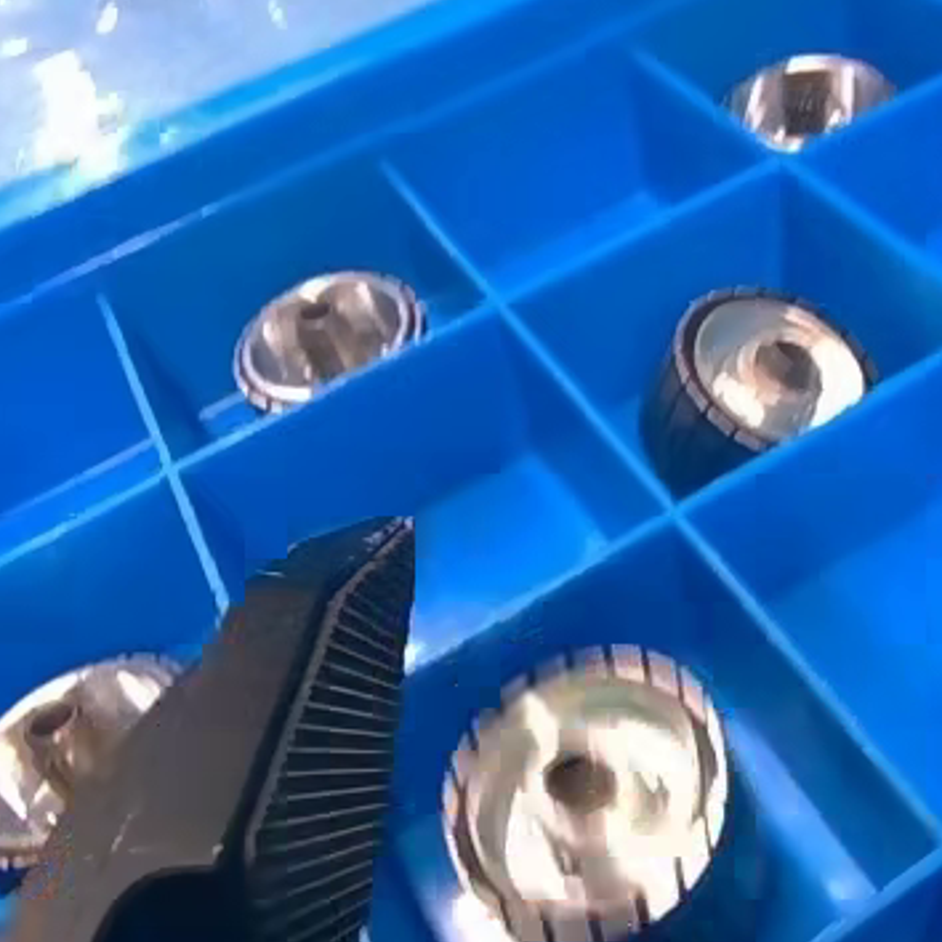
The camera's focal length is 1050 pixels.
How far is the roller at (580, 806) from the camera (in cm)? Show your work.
Physical size: about 3.8 cm
Endpoints: (443, 806), (749, 806)
Apparent size = 749 - 443 = 306 px
Depth = focal length * physical size / apparent size = 1050 * 3.8 / 306 = 13.0 cm
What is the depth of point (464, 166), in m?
0.20
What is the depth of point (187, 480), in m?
0.15
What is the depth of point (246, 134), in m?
0.17
